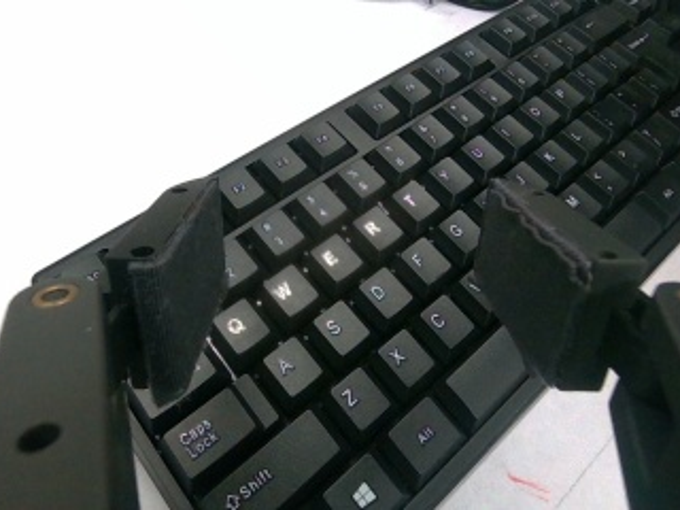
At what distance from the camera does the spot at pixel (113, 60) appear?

about 20.4 centimeters

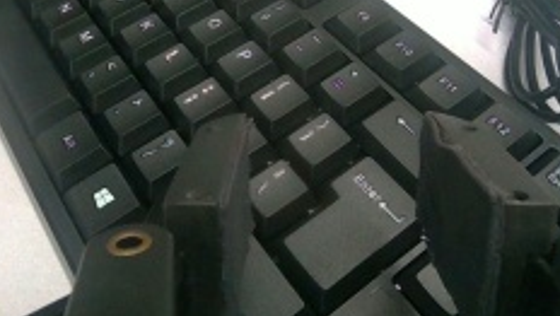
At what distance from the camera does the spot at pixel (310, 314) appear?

about 12.5 centimeters

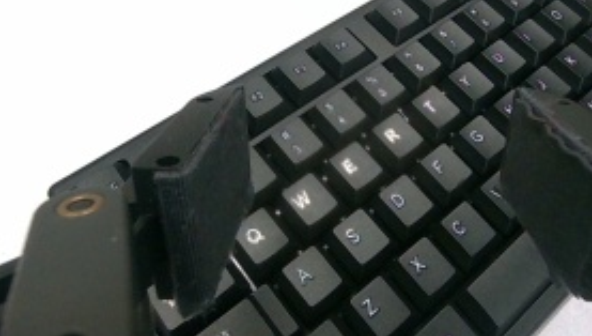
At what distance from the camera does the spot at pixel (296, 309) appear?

about 13.4 centimeters

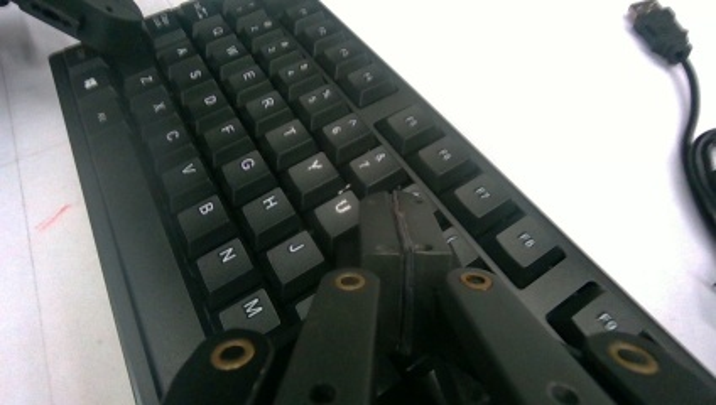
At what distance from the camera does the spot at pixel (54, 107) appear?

about 17.3 centimeters

